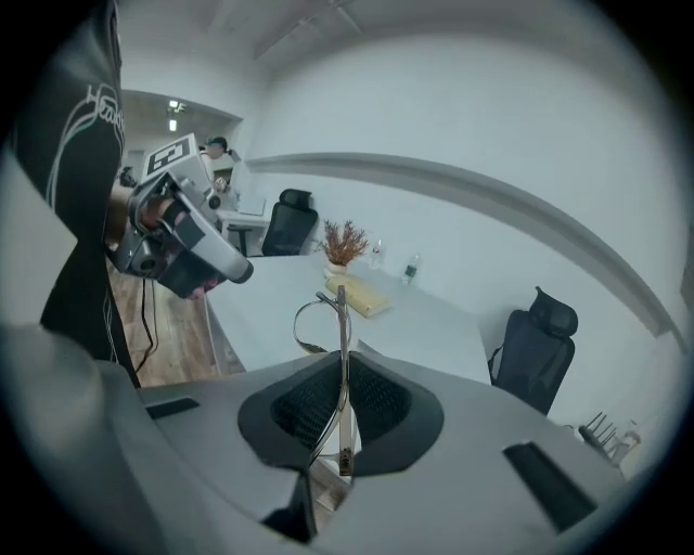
Need the closer of the point at (403, 280) and the point at (280, 183) to the camera. the point at (403, 280)
i need the depth for the point at (288, 230) 1440 millimeters
Give me the range from the camera to the point at (239, 353). 260 millimeters
the point at (305, 151) or the point at (480, 326) nearer to camera the point at (480, 326)
How far back from the lens is the point at (478, 219)? 752 millimeters
What's the as-the-crow-flies distance from the point at (288, 230) to the point at (480, 326)? 1651 millimeters
how far is the point at (239, 353) from the point at (280, 183) in real life 1935 millimeters
